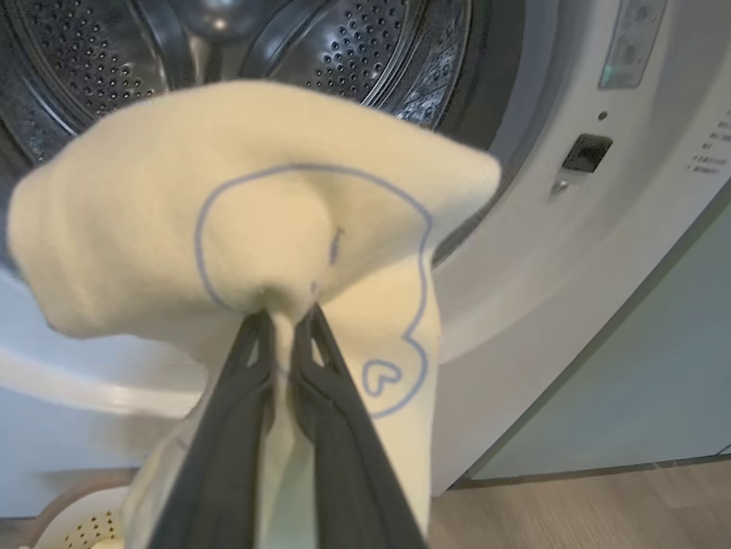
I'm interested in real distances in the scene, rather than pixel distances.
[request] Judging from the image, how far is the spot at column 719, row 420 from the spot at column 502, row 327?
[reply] They're about 460 mm apart.
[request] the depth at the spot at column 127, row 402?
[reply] About 322 mm.
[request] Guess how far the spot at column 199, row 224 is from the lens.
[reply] The spot at column 199, row 224 sits about 87 mm away.
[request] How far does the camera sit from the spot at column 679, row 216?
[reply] Estimated at 310 mm.
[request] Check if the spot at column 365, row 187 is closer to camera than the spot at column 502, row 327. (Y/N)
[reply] Y
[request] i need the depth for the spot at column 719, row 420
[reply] About 623 mm from the camera.
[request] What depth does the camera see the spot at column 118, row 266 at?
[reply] The camera is 91 mm from the spot at column 118, row 266.
